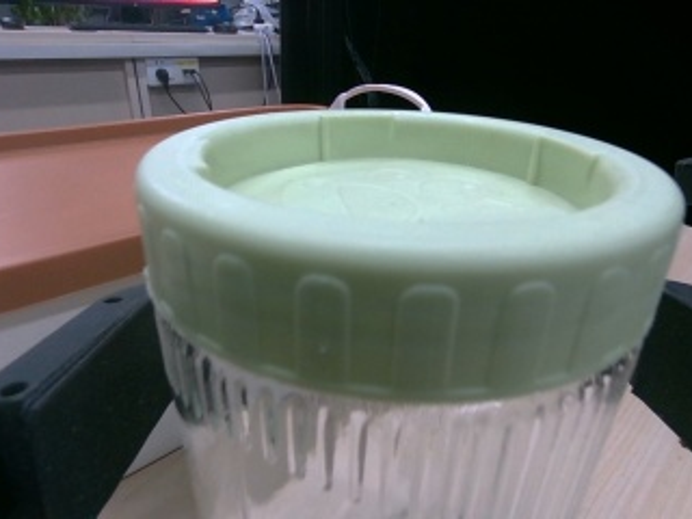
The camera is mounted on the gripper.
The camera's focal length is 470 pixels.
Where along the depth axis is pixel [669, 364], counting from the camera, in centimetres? 7.9 centimetres
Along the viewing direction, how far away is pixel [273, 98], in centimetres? 170.3 centimetres
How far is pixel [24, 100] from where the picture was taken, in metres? 1.285 metres
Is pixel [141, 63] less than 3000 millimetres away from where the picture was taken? Yes
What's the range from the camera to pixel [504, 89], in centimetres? 111.2 centimetres
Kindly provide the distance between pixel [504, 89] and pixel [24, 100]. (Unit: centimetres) 125.4 centimetres
